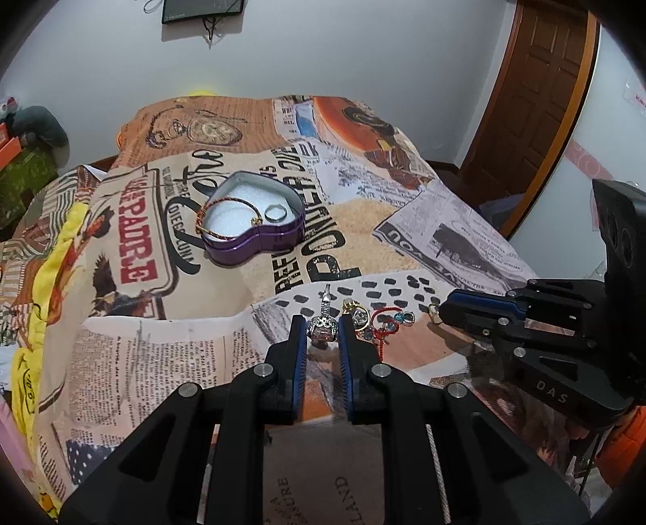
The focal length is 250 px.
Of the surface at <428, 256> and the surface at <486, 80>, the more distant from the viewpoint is the surface at <486, 80>.
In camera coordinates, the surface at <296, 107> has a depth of 25.5 inches.
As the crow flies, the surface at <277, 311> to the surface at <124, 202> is 9.7 inches.
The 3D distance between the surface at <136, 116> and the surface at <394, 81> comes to 58.2 inches.
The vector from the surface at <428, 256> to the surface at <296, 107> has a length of 25.2 inches.
